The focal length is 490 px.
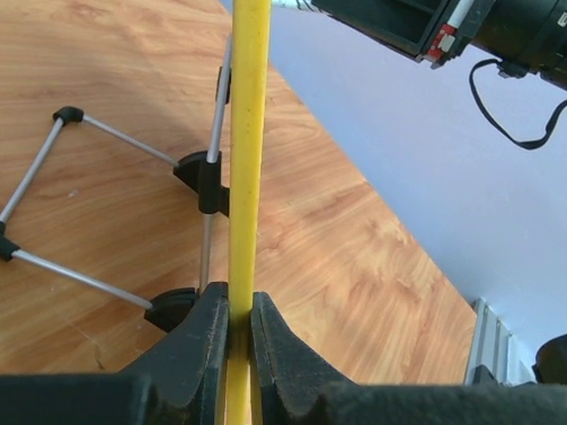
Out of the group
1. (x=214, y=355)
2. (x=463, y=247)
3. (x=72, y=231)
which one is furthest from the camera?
(x=463, y=247)

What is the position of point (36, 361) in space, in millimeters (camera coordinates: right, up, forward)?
(-123, -74, 229)

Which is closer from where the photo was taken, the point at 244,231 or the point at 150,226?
the point at 244,231

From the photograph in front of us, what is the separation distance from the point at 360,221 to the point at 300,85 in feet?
1.024

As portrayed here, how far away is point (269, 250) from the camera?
44.5cm

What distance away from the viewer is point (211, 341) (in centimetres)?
9.5

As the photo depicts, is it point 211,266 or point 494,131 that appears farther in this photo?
point 494,131

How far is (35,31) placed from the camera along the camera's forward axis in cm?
40.0

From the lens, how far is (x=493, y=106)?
0.737 metres

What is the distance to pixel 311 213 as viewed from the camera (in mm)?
558

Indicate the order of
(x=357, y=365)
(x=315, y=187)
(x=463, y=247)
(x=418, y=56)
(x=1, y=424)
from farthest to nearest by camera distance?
1. (x=463, y=247)
2. (x=315, y=187)
3. (x=357, y=365)
4. (x=418, y=56)
5. (x=1, y=424)

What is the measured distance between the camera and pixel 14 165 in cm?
29.5

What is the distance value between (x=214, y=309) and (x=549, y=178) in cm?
73.3

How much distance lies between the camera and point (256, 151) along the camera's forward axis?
9.6 centimetres

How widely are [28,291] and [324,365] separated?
0.219 metres

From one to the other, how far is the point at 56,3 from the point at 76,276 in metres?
0.306

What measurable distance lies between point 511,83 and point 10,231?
2.256 feet

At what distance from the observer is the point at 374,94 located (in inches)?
31.56

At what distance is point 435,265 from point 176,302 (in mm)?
537

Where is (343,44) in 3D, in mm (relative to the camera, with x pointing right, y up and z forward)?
(93, 269, 806)

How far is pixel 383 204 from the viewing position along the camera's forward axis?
75.4cm

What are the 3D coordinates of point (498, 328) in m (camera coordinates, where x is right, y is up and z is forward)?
(0.334, -0.182, 0.779)

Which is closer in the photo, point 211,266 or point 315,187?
point 211,266
